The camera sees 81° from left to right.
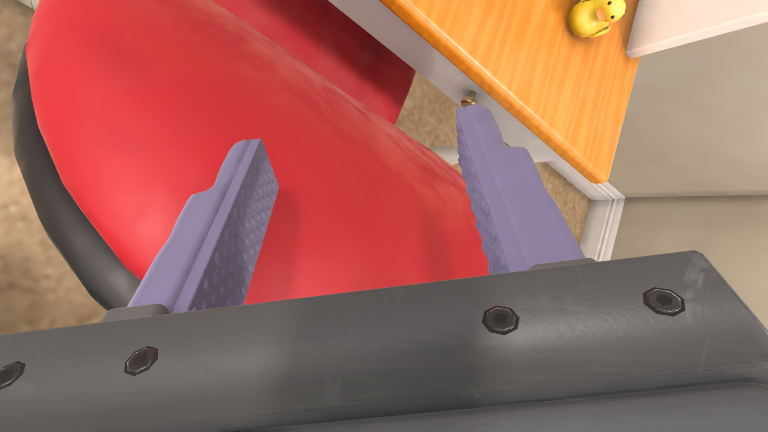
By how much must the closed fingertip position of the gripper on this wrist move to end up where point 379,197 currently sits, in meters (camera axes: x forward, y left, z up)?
(0.113, -0.005, -0.011)

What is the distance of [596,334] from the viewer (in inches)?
2.20

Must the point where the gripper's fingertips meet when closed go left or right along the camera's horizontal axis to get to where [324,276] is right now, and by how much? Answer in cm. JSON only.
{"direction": "left", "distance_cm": 2.0}

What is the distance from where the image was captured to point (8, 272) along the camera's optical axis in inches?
33.90

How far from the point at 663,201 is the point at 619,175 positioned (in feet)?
0.69

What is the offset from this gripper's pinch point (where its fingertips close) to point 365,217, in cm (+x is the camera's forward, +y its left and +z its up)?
(9.1, 0.3, -2.3)

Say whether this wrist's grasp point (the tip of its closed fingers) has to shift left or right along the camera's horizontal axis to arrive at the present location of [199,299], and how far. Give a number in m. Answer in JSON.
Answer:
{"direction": "left", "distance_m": 0.031}

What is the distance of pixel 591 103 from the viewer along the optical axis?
2.028 ft

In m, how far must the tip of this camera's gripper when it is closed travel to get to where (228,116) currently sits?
0.10

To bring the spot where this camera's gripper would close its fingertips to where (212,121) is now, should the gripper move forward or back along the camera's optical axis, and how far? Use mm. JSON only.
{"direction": "forward", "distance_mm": 54}

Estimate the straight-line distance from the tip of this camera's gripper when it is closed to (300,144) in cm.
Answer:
9.9

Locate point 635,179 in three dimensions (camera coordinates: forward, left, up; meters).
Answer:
(1.691, -0.940, 0.136)

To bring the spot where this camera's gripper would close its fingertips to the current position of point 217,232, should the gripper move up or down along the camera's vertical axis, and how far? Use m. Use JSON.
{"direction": "down", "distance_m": 0.026}

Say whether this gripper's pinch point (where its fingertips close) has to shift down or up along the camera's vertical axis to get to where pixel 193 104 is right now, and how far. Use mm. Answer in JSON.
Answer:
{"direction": "up", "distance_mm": 28}

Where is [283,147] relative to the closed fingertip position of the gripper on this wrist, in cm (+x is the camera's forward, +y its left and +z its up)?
(7.7, 4.4, 1.2)

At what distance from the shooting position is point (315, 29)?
65.7 cm

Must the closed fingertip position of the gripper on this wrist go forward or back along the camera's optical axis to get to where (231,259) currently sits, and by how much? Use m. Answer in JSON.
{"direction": "back", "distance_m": 0.038}

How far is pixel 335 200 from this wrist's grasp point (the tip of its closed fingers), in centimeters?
8.5

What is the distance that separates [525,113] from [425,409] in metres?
0.54

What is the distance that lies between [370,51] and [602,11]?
33.2 centimetres
